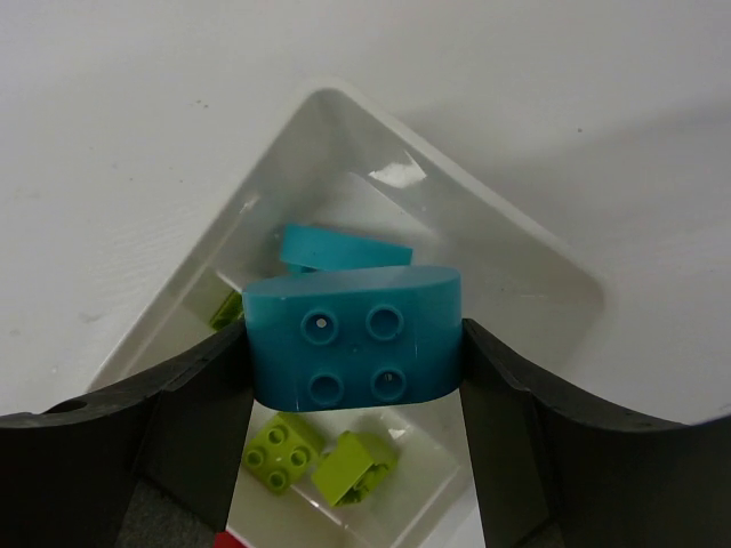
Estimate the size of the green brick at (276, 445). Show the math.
Physical size ≈ 3.2 cm
Opposite edges: (259, 430), (305, 471)
Apparent size = sqrt((305 - 259)^2 + (471 - 430)^2) = 62 px
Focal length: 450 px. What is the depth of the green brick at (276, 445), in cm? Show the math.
Distance = focal length * physical size / apparent size = 450 * 3.2 / 62 = 23.2 cm
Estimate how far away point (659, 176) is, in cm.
24.5
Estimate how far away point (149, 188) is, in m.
0.261
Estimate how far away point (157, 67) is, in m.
0.260
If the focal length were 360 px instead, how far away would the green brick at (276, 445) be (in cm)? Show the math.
Distance = focal length * physical size / apparent size = 360 * 3.2 / 62 = 18.6 cm
